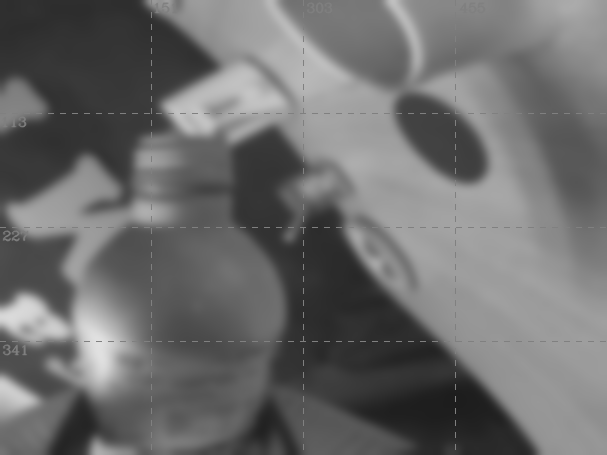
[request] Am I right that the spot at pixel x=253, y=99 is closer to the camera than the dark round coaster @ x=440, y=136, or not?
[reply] No
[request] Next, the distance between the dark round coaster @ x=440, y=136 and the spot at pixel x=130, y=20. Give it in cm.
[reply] 65.8 cm
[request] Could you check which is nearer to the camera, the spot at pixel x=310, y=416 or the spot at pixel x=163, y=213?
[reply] The spot at pixel x=163, y=213
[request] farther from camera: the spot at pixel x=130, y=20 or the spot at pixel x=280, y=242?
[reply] The spot at pixel x=280, y=242
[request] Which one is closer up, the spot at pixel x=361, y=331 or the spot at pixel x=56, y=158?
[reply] The spot at pixel x=56, y=158
